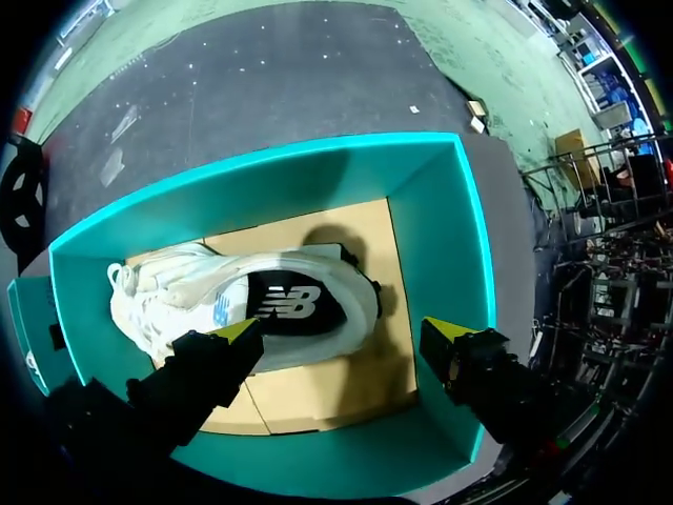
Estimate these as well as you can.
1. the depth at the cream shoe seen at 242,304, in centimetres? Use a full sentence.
The camera sees the cream shoe seen at 242,304 at a depth of 13.3 centimetres.
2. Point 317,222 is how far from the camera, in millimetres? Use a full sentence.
The distance from the camera to point 317,222 is 231 millimetres.
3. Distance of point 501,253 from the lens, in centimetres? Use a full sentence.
The distance from the camera to point 501,253 is 27.4 centimetres.
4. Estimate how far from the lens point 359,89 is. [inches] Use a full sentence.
The camera sees point 359,89 at a depth of 42.9 inches.
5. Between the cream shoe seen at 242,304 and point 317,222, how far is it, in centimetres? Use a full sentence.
The distance from point 317,222 to the cream shoe seen at 242,304 is 12.3 centimetres.
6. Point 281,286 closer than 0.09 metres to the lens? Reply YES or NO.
NO
